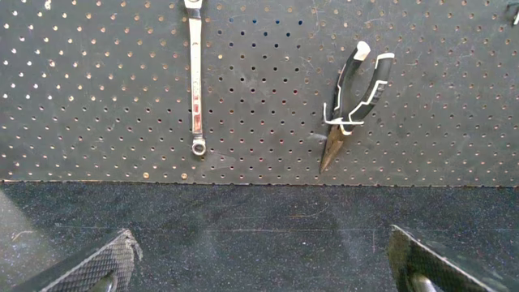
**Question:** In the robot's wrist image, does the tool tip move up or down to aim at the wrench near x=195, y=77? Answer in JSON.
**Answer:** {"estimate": "up"}

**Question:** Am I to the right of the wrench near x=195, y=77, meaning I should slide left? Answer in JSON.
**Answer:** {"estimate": true}

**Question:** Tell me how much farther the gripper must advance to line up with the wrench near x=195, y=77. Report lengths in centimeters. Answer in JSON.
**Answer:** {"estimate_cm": 23.3}

